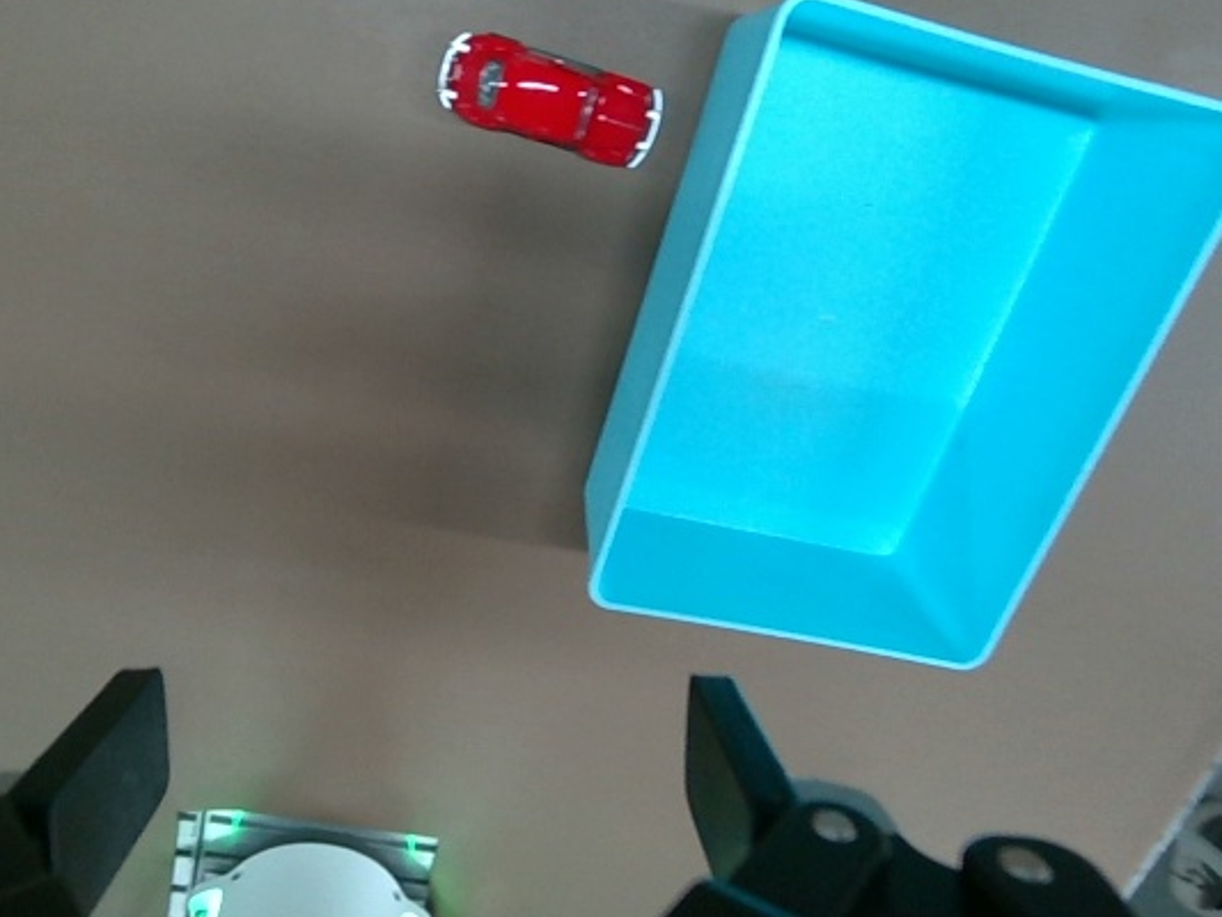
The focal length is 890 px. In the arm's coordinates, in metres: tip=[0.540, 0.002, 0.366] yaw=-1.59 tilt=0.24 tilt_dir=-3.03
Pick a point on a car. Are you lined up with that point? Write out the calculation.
Car: pixel (512, 85)
Going straight down, the gripper lands at: (445, 256)
Error right in the picture ≈ 0.036 m
Error up in the picture ≈ 0.095 m
Picture right, in the arm's axes = (cos(yaw), sin(yaw)) = (cos(-1.59), sin(-1.59)) = (-0.019, -1.000)
Picture up, in the arm's axes = (-sin(yaw), cos(yaw)) = (1.000, -0.019)
Move = error right * picture right + error up * picture up = 0.036 * (-0.019, -1.000) + 0.095 * (1.000, -0.019) = (0.094, -0.038) m
New position = tip + move = (0.540, 0.002) + (0.094, -0.038) = (0.634, -0.036) m
Distance to move = sqrt(0.094^2 + (-0.038)^2) = 0.101 m
Lined up (within 0.02 m)? 0.101 >= 0.02, so no
